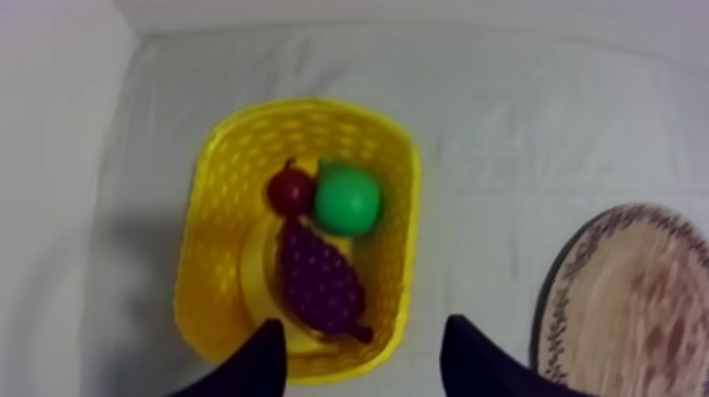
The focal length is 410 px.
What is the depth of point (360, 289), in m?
0.377
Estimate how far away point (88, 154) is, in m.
0.418
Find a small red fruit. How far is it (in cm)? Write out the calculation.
Position in the image: (288, 192)
Opposite edges: (274, 175), (310, 211)
Size in the image = sqrt((310 - 274)^2 + (211 - 175)^2) = 51 px
True size: about 5.0 cm
Depth = focal length * true size / size in the image = 410 * 5.0 / 51 = 40.2 cm
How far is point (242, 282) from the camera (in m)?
0.398
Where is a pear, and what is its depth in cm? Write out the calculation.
Position in the image: (348, 203)
Opposite edges: (344, 237), (354, 167)
Size in the image = sqrt((354 - 344)^2 + (237 - 167)^2) = 71 px
True size: about 6.8 cm
Depth = focal length * true size / size in the image = 410 * 6.8 / 71 = 39.3 cm
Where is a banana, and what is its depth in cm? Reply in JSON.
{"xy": [259, 269], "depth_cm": 39.9}
